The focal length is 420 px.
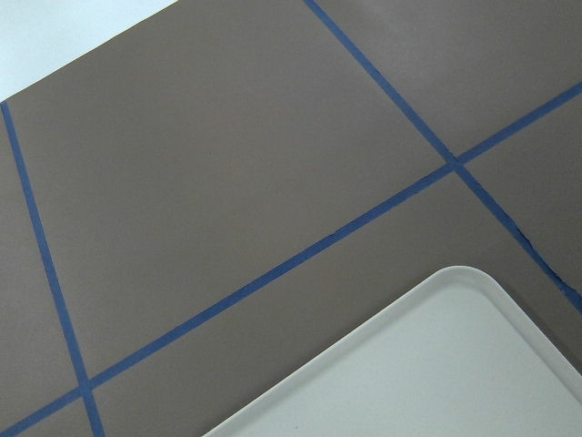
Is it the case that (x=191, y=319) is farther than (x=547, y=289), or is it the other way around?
(x=191, y=319)

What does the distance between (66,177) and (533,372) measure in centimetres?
49.7

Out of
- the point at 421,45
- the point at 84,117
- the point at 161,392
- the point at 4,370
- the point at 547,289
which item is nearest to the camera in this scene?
the point at 547,289

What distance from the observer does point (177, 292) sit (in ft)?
1.326

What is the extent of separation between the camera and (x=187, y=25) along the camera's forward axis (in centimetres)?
53.7

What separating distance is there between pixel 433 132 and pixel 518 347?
0.685 feet

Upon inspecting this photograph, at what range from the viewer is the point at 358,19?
0.489 m

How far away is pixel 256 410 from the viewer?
348mm

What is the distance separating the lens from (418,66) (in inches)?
17.66

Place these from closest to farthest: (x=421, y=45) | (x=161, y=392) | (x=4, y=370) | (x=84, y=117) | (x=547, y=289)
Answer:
(x=547, y=289) → (x=161, y=392) → (x=4, y=370) → (x=421, y=45) → (x=84, y=117)

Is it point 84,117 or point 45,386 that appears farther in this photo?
point 84,117

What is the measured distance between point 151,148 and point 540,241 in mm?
399

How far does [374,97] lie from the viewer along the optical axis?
445 millimetres

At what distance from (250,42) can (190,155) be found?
0.161 m

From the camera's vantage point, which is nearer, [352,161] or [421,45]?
[352,161]

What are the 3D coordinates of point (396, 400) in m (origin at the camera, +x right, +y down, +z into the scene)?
(0.083, 0.141, 0.334)

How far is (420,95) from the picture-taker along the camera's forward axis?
43.6 cm

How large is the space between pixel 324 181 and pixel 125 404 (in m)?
0.273

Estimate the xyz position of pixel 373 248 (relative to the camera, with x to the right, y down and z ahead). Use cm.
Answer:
(7.4, 2.5, 38.4)

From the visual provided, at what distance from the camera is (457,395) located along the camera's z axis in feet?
1.074

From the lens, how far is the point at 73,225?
0.455 meters

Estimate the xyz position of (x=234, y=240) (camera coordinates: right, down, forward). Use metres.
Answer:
(-0.056, 0.019, 0.413)

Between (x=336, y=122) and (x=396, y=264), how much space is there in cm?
16.3
